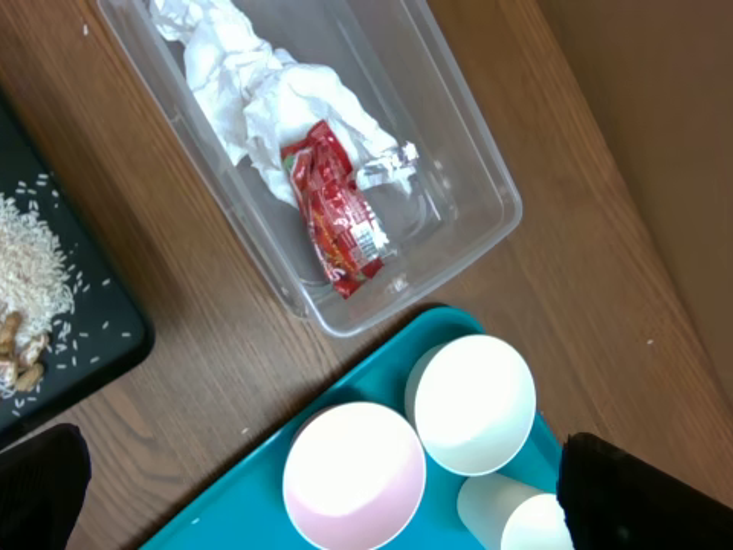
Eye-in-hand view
please estimate depth for the red wrapper near (336, 207)
Use mm. No need to be exact.
=> 398
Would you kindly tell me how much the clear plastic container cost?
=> I'm sorry, but I can't tell its price from the photo.
Could you estimate how far the point near (242, 77) is from the camera (mm)? No need to be exact.
=> 367
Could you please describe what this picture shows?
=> A wooden surface holds a clear plastic container with crumpled white paper and a red wrapper, a teal tray with white cups, and a black tray with what looks like rice and peanuts, with dark gripper parts at the lower edges.
